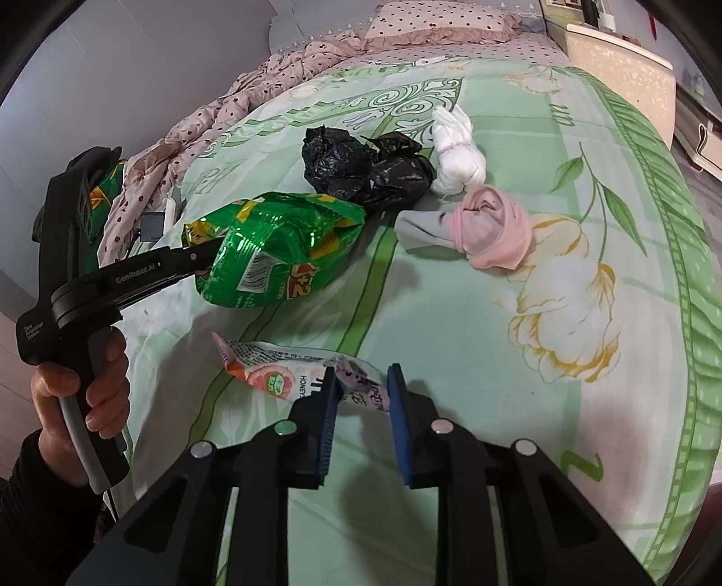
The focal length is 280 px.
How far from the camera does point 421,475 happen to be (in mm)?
65

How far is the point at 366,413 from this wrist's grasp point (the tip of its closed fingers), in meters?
0.019

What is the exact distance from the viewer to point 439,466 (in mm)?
67

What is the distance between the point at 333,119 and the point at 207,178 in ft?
0.967

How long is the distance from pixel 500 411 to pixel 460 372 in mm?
29

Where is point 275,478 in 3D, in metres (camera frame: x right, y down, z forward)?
(-0.022, 0.043, 0.058)

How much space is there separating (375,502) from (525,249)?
0.157 metres

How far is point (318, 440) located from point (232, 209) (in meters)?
0.193

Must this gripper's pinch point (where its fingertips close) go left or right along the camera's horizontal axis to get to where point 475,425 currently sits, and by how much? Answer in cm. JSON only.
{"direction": "right", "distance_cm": 5.2}

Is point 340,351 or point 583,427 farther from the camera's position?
point 340,351

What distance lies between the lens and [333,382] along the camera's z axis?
0.110 m

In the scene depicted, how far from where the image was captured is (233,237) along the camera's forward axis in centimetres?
13.4

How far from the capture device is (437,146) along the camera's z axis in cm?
18.9

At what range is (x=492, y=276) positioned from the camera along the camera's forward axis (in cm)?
14.9

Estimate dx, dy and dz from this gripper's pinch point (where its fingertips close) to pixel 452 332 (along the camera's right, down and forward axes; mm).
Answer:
(48, -23, 15)

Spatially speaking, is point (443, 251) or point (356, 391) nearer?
point (356, 391)

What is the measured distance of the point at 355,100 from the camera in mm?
416

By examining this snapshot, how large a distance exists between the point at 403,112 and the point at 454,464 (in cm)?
40.5

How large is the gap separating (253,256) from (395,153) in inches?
5.51

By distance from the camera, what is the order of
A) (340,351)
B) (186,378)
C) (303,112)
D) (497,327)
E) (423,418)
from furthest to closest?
(303,112)
(186,378)
(340,351)
(497,327)
(423,418)

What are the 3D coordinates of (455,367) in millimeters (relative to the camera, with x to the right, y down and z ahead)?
(48, 31, 133)

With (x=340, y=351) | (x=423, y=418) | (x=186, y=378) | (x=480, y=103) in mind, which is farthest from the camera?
(x=480, y=103)

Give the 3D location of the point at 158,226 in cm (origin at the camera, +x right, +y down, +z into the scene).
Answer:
(-41.7, -16.7, 44.1)

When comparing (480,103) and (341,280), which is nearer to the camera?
(341,280)

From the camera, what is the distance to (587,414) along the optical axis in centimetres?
8.9

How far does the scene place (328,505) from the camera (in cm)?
11.4

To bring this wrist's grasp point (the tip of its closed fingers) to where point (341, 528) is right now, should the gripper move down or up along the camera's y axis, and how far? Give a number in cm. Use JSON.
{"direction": "down", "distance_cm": 7.3}
